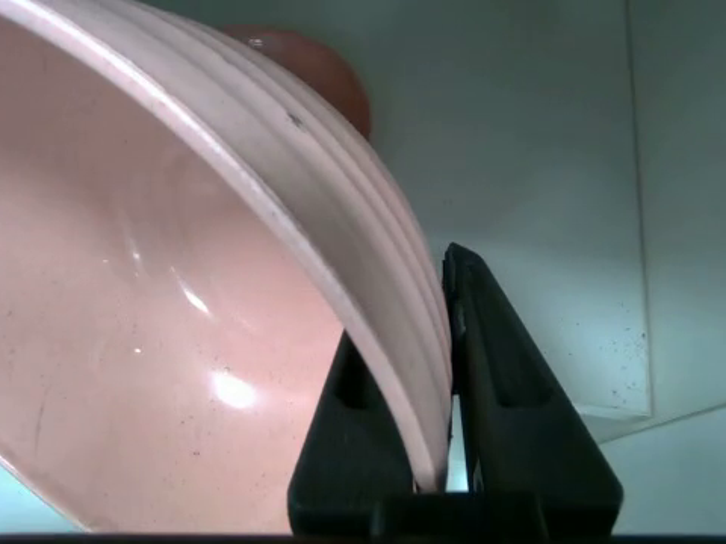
Which of the point at 595,295 and the pink bowl near 121,302 is at the greater distance from the camera?
Answer: The point at 595,295.
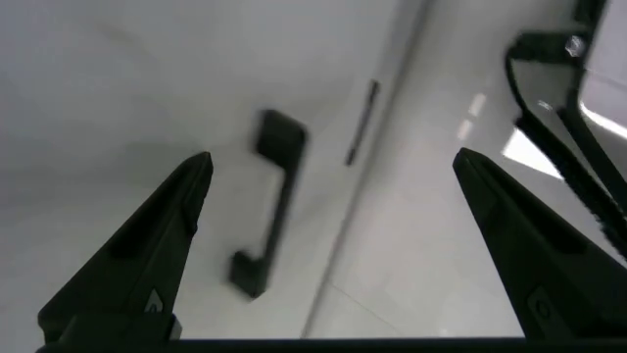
Which of the point at 484,258 and the point at 140,50 is at the greater distance from the camera?
Answer: The point at 484,258.
